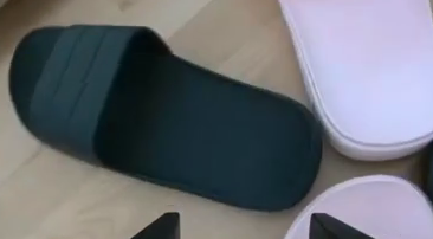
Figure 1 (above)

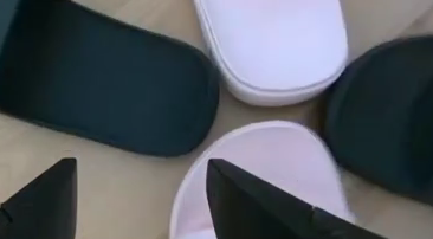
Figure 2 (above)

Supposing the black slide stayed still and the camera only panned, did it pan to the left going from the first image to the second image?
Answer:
no
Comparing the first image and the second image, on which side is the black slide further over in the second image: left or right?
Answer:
left
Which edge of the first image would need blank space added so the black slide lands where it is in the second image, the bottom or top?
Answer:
bottom
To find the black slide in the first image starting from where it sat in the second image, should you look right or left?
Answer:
right
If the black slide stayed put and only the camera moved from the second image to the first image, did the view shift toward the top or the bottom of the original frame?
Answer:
the top
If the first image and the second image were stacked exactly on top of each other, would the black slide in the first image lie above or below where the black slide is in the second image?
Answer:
below
